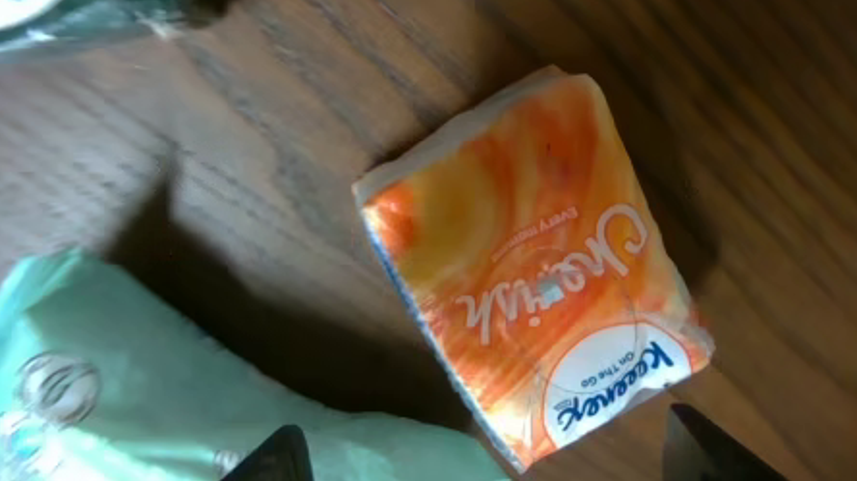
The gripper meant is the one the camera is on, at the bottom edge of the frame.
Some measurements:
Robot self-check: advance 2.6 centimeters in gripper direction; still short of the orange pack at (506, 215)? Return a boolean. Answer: True
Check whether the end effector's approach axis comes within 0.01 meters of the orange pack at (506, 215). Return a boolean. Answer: False
